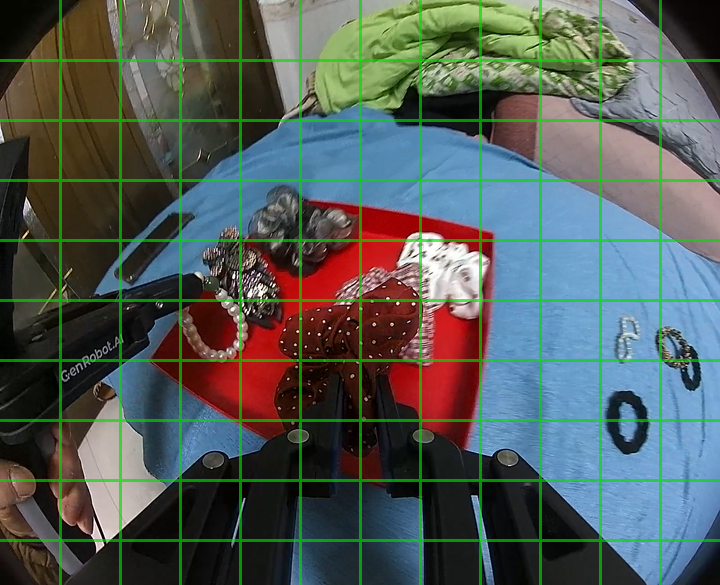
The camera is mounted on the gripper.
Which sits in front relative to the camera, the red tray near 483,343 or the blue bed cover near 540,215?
The red tray
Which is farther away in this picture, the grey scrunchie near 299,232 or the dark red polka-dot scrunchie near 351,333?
The grey scrunchie
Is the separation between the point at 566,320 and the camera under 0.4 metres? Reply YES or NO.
YES
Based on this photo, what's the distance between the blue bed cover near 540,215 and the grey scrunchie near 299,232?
Roughly 0.322 metres
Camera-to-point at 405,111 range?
Roughly 0.531 metres
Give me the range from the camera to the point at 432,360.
Roughly 0.195 metres
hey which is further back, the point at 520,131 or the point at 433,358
The point at 520,131
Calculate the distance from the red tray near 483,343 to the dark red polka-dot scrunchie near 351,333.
Roughly 0.100 metres
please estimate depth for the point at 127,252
Roughly 0.384 metres
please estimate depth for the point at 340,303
Roughly 0.204 metres
